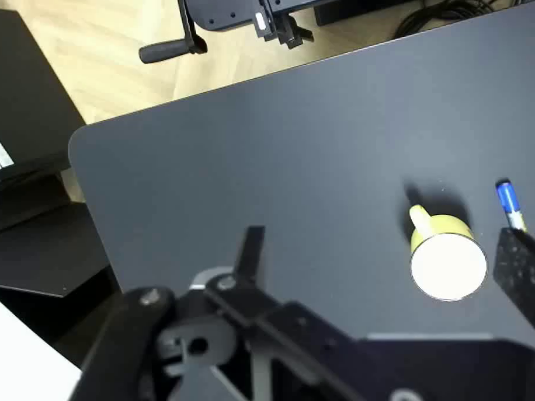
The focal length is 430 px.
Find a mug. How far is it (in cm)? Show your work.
Position in the image: (447, 257)
Edges: (447, 214), (449, 301)
Size in the image = sqrt((449 - 447)**2 + (301 - 214)**2) = 87 px
True size ~ 11.7 cm
Depth = focal length * true size / size in the image = 430 * 11.7 / 87 = 57.8 cm
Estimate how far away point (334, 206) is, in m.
0.646
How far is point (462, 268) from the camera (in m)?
0.537
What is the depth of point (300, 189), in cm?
64.8
